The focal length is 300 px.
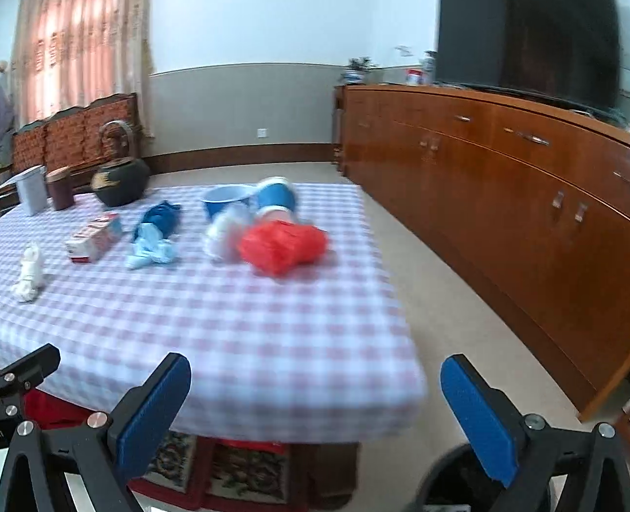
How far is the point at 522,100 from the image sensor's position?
70.0 cm

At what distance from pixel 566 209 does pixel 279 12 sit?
8.818 feet

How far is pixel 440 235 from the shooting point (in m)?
1.284

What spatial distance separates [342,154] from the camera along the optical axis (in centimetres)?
238.8

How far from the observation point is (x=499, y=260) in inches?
36.65

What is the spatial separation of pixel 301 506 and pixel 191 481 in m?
0.198

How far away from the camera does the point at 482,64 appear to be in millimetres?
1079

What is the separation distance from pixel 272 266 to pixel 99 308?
0.687 feet

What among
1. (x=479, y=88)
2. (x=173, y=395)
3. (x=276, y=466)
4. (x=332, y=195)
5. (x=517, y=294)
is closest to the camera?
(x=173, y=395)

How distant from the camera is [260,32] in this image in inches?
82.55

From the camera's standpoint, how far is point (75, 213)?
0.540 metres

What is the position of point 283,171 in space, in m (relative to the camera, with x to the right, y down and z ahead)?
(-0.274, -0.736, 2.520)

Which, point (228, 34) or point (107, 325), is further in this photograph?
point (228, 34)

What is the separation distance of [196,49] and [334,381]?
2867mm

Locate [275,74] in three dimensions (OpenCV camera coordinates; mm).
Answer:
(-348, -1631, 2330)

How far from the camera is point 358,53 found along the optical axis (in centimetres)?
236.5

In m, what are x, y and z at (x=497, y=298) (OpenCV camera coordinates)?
(0.676, 0.151, 0.955)

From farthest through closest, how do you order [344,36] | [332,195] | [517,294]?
[344,36], [517,294], [332,195]

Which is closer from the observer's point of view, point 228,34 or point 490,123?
point 490,123

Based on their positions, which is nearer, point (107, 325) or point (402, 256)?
point (107, 325)

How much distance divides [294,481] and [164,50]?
3.024m

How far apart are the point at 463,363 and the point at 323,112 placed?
287.1 cm

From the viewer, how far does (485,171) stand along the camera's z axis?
94.5 centimetres
